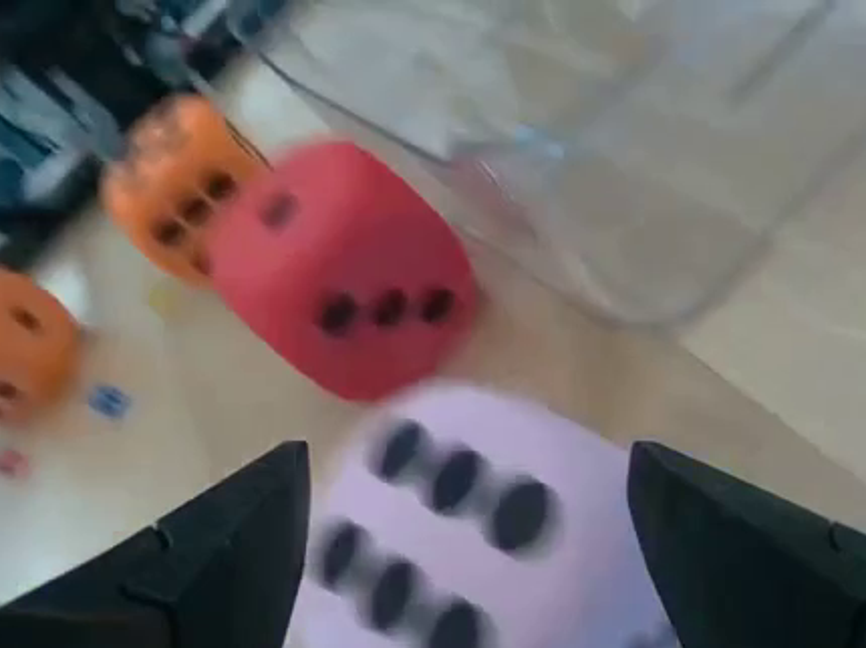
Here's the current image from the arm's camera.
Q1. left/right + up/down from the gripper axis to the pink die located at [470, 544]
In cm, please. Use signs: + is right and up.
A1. (0.1, -3.1)

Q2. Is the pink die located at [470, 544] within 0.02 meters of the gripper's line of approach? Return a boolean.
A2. False

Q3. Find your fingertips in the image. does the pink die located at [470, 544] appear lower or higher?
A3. Lower

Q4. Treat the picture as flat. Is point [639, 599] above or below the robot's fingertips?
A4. Below

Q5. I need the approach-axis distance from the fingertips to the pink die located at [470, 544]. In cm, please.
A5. 2.2

